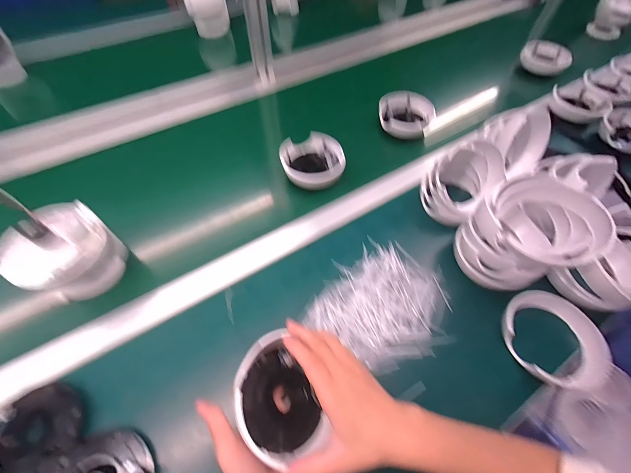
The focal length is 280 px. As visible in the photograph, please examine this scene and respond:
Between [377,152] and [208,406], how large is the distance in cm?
56.8

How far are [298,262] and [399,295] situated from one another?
16.2cm

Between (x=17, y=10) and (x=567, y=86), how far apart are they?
8.927ft

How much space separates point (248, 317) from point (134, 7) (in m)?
2.424

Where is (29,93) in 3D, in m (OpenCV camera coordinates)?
(-0.831, -0.415, 0.813)

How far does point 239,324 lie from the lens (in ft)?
1.289

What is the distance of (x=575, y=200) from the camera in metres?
0.363

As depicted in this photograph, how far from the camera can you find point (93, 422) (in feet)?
1.049

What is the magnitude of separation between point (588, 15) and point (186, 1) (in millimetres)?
1348

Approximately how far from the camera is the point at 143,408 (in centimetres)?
34.4

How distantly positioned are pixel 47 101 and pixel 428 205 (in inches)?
44.72

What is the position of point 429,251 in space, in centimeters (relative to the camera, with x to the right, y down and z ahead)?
(18.4, 2.5, 45.4)

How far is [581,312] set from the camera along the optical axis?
1.257 ft

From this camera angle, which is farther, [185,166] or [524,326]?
[185,166]

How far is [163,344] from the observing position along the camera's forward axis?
0.375 m

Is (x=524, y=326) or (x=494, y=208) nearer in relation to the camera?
(x=494, y=208)

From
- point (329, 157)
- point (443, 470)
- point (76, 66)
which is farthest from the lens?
point (76, 66)

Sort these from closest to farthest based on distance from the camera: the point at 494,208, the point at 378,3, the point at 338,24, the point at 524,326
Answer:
the point at 494,208 < the point at 524,326 < the point at 378,3 < the point at 338,24

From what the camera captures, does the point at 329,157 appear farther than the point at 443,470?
Yes

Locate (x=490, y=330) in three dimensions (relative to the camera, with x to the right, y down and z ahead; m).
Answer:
(0.249, 0.133, 0.398)

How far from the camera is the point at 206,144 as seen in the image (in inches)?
28.02

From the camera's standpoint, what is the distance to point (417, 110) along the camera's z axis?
63.0 cm

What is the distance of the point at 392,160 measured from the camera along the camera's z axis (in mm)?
635
